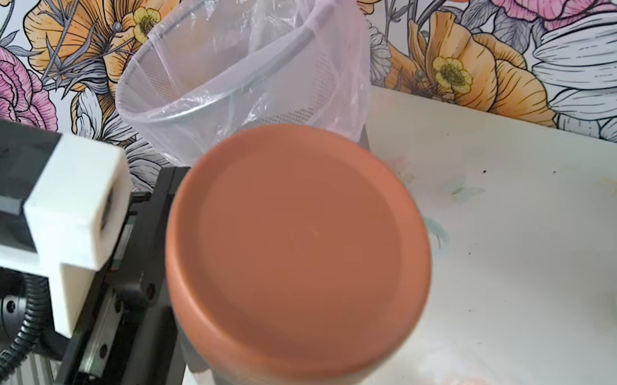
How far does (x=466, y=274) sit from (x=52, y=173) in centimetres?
43.7

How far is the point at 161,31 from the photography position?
17.91 inches

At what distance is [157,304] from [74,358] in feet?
0.13

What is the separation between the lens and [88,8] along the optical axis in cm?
54.8

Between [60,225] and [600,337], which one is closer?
[60,225]

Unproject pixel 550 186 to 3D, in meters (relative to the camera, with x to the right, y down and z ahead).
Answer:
(0.268, -0.005, 0.491)

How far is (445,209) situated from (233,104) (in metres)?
0.32

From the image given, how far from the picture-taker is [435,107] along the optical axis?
63.2cm

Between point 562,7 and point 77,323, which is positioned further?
point 562,7

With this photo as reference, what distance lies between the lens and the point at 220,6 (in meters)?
0.47

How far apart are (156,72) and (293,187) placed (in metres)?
0.40

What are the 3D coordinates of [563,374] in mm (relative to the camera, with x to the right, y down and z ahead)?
(218, 150, 374)

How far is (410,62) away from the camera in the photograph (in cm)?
64.2

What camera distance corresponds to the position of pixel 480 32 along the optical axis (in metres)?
0.53

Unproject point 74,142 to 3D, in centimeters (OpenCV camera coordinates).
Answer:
(-7.5, -1.5, 11.0)

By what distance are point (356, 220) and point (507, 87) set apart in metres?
0.53

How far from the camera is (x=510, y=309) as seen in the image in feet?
1.38

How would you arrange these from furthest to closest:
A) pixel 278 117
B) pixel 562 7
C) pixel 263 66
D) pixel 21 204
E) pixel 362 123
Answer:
1. pixel 562 7
2. pixel 362 123
3. pixel 278 117
4. pixel 263 66
5. pixel 21 204

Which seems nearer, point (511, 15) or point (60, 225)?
point (60, 225)

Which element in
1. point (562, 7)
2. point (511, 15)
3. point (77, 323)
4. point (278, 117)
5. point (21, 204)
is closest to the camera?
point (21, 204)

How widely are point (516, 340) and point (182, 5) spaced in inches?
19.79

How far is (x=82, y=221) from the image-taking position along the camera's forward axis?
9.7 centimetres

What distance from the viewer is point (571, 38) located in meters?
0.47
